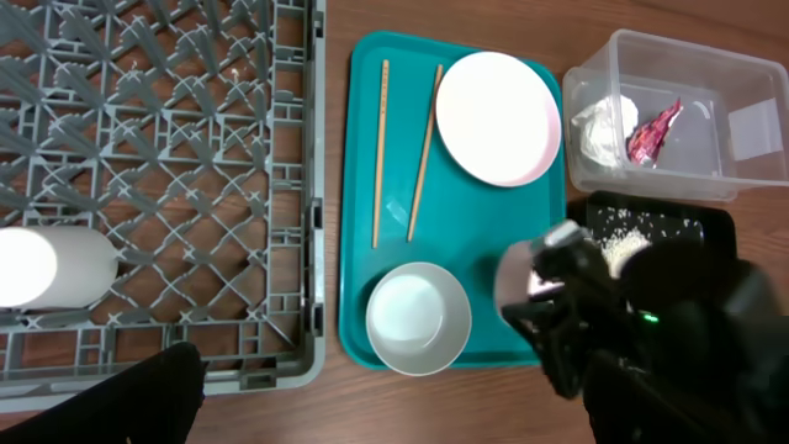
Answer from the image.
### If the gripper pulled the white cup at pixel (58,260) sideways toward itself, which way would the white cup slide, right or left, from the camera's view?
right

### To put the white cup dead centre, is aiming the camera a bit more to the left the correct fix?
yes

